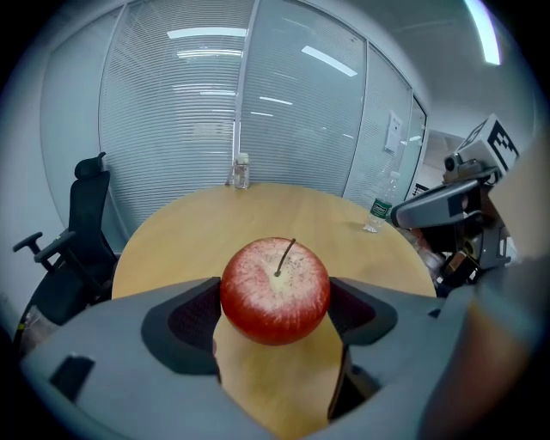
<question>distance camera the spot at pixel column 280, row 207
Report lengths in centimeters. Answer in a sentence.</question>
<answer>The spot at pixel column 280, row 207 sits about 50.7 cm away.</answer>
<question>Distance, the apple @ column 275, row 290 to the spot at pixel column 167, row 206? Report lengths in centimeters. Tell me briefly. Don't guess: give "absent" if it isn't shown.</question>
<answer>~55.7 cm</answer>
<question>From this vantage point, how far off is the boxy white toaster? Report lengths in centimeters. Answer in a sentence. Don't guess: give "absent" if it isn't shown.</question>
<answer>absent</answer>
